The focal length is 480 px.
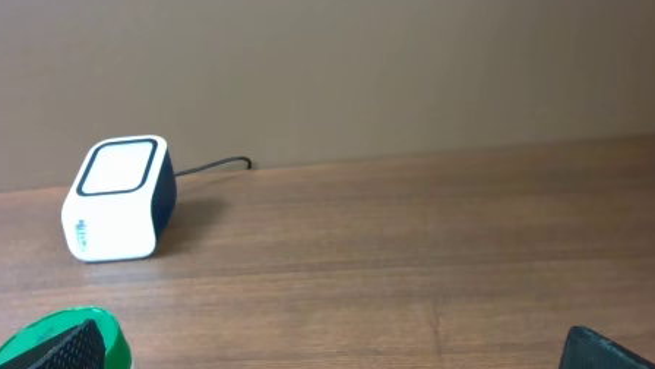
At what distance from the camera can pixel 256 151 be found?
637mm

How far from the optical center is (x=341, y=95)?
0.60m

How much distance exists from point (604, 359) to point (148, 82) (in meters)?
0.60

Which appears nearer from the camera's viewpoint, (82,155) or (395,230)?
(395,230)

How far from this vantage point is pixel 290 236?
0.49 meters

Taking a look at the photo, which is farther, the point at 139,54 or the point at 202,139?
the point at 202,139

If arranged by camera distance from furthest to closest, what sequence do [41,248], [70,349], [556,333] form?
[41,248]
[556,333]
[70,349]

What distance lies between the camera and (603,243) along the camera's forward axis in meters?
0.42

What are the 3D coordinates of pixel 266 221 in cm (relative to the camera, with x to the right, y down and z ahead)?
(-6.6, 4.0, 51.7)

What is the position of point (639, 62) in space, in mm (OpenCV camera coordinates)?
(385, -151, 574)

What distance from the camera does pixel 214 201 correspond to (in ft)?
1.88

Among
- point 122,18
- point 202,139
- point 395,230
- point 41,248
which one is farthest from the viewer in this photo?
point 202,139

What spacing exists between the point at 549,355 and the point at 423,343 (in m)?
0.08

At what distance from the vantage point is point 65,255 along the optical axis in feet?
1.64

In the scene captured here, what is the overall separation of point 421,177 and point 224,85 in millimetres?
271

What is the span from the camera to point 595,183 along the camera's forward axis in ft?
1.71

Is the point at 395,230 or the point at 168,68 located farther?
the point at 168,68

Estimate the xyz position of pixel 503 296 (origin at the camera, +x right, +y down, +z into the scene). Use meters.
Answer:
(0.139, 0.088, 0.374)

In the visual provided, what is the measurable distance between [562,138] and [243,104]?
1.382 ft

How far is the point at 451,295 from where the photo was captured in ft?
1.25

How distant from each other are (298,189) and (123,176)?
0.20 meters

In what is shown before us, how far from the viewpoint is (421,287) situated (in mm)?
395

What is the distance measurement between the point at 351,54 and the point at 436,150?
0.17 m
